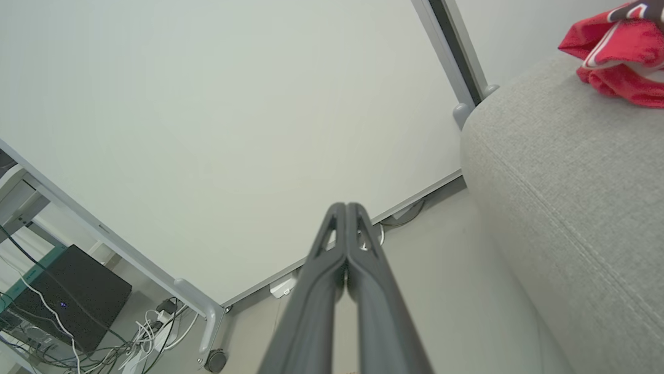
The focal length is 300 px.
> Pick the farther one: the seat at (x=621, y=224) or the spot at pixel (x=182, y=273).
the spot at pixel (x=182, y=273)
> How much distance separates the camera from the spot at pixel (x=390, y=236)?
0.881 metres
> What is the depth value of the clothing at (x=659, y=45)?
0.195 metres
